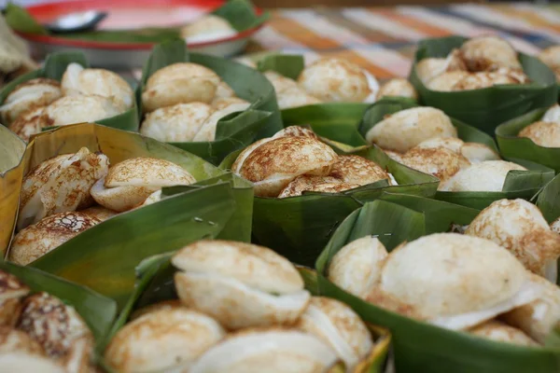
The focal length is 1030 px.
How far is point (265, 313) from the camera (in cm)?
36.6
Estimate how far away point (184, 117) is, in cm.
57.2
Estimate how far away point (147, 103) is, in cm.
60.1
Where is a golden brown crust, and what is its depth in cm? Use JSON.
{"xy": [284, 162], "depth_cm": 47.5}
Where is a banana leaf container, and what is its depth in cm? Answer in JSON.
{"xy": [145, 223], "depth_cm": 42.6}
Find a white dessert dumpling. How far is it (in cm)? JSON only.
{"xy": [455, 280], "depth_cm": 38.0}
